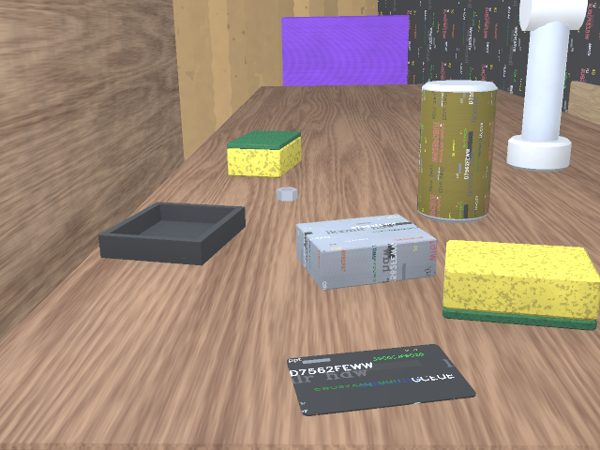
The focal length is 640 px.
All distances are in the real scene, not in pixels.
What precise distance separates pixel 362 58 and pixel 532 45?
160.6cm

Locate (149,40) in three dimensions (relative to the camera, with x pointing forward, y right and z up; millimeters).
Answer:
(1641, -386, 472)

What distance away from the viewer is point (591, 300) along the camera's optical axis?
36.7 centimetres

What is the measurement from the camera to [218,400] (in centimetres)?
31.0

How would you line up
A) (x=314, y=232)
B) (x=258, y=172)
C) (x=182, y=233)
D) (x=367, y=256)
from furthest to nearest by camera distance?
(x=258, y=172) > (x=182, y=233) > (x=314, y=232) > (x=367, y=256)

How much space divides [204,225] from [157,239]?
0.089 m

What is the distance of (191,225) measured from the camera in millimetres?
576

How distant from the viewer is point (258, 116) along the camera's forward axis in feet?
4.233

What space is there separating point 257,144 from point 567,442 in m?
0.543

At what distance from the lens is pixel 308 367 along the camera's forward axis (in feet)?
1.104

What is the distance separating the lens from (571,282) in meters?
0.366

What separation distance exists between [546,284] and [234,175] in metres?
0.471

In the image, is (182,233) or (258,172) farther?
(258,172)

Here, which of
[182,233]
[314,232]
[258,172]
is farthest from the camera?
[258,172]

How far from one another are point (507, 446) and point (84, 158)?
106.3 cm

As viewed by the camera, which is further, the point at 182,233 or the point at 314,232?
the point at 182,233

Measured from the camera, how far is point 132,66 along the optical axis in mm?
1494

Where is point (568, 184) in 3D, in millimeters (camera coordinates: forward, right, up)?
(710, 299, 45)

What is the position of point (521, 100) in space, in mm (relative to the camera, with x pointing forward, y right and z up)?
(1477, 512, 287)

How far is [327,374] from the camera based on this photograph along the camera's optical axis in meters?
0.330

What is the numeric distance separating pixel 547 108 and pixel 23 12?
75.1cm

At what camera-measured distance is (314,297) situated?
0.425 m
